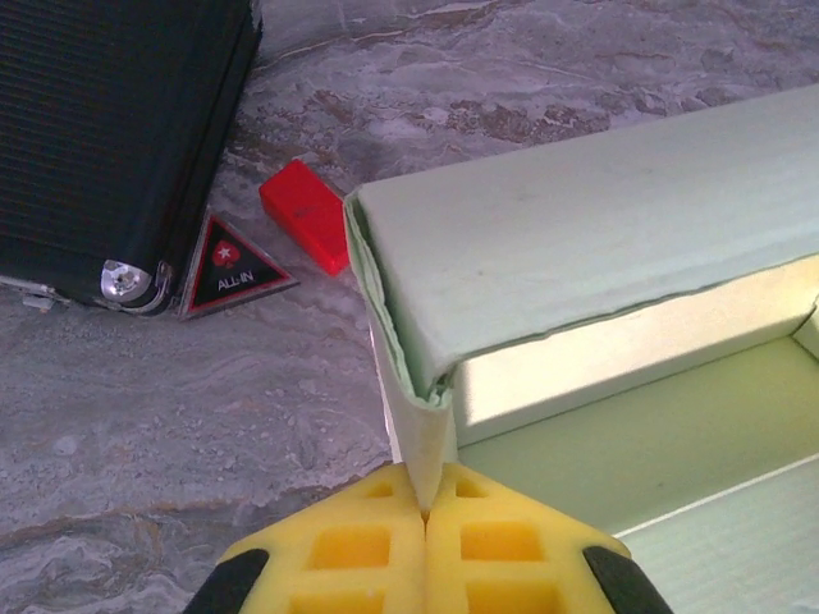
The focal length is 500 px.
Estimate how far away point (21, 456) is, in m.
0.253
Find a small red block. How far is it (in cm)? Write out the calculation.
Position in the image: (297, 198)
Opposite edges: (292, 237), (335, 194)
Apparent span = √((335 − 292)² + (237 − 194)²) = 61 px
Real span ≈ 3.4 cm
Distance = focal length × real span ÷ apparent span = 500 × 3.4 ÷ 61 = 27.9 cm
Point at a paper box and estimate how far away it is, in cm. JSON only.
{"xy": [593, 303], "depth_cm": 6.6}
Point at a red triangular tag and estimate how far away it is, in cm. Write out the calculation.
Position in the image: (232, 271)
Opposite edges: (196, 316), (254, 244)
Apparent span = √((254 − 196)² + (316 − 244)²) = 92 px
Real span ≈ 5.2 cm
Distance = focal length × real span ÷ apparent span = 500 × 5.2 ÷ 92 = 28.3 cm
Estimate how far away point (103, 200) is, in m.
0.225
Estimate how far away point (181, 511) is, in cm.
26.0
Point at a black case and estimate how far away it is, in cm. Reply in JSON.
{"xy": [120, 90], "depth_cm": 23.8}
